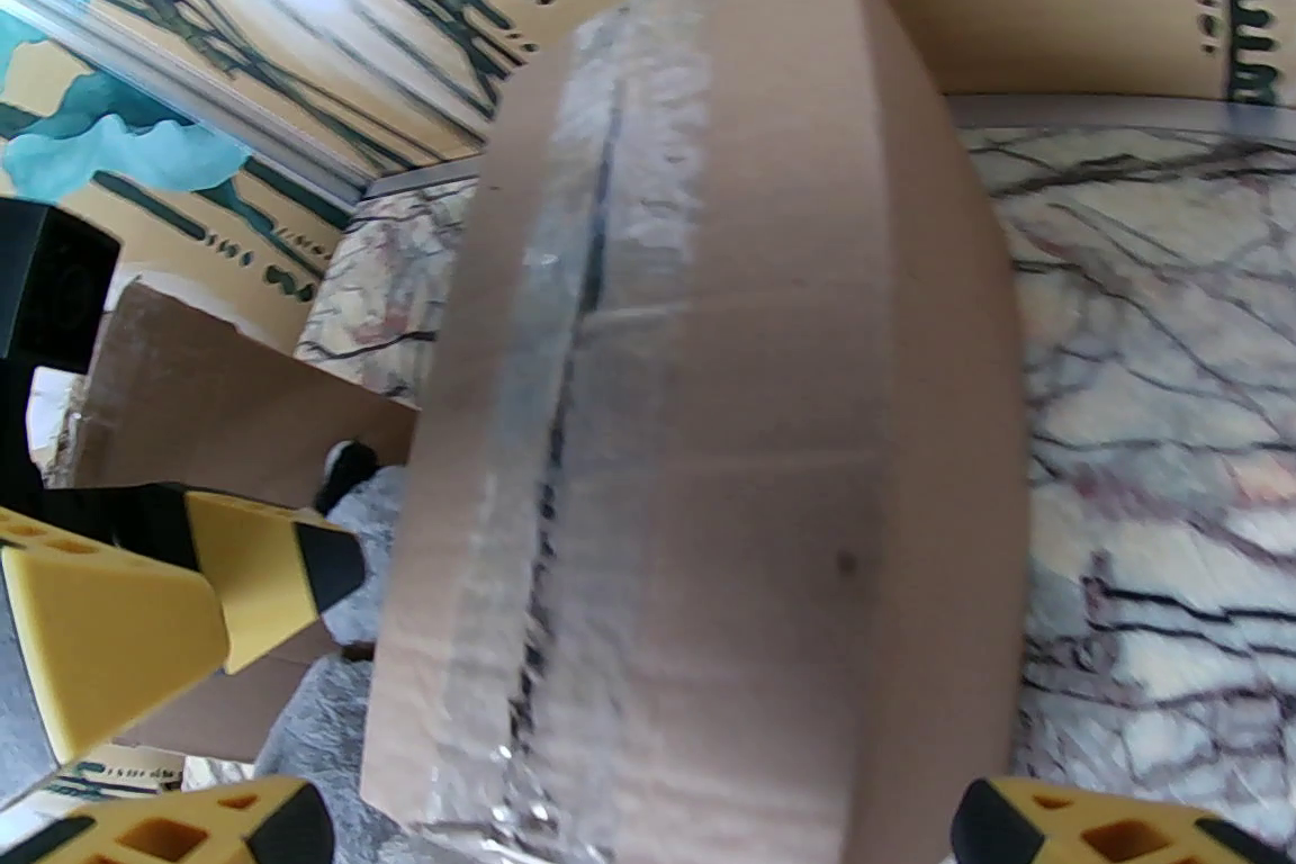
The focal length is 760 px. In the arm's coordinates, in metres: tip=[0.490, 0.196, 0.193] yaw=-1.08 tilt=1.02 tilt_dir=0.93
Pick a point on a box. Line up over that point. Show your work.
Box: pixel (698, 659)
Spot straight below the gripper: (744, 762)
Gap right in the image ≈ -0.009 m
Gap up in the image ≈ 0.017 m
Image right, in the arm's axes = (cos(yaw), sin(yaw)) = (cos(-1.08), sin(-1.08)) = (0.471, -0.882)
Image up, in the arm's axes = (-sin(yaw), cos(yaw)) = (0.882, 0.471)
Move = gap right × image right + gap up × image up = -0.009 × (0.471, -0.882) + 0.017 × (0.882, 0.471) = (0.011, 0.016) m
Goal = tip + move = (0.490, 0.196) + (0.011, 0.016) = (0.501, 0.212) m
Length of the move = √(0.011² + 0.016²) = 0.019 m
Lined up before the move (within 0.02 m)? 0.019 < 0.02, so yes
